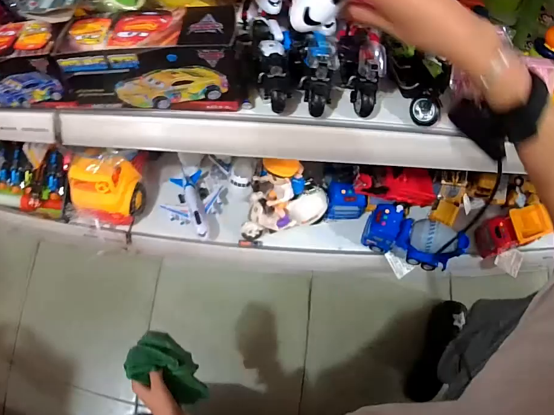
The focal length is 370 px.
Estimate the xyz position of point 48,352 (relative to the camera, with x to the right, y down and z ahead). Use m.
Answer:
(-0.604, 0.429, 0.824)

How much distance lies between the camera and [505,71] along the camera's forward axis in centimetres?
23.5

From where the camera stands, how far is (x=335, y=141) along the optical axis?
0.466 m

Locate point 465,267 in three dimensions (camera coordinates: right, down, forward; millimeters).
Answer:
(564, 195, 997)

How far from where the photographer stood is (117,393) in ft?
2.706

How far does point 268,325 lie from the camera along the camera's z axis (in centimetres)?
90.5

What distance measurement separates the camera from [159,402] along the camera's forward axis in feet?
1.569

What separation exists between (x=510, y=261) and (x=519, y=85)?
0.706m

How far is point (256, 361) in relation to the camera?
866 millimetres

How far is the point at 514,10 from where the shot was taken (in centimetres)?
49.5

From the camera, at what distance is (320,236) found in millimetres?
803

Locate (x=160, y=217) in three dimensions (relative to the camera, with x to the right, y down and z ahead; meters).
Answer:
(-0.260, 0.027, 0.807)

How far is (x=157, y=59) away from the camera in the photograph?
374 mm
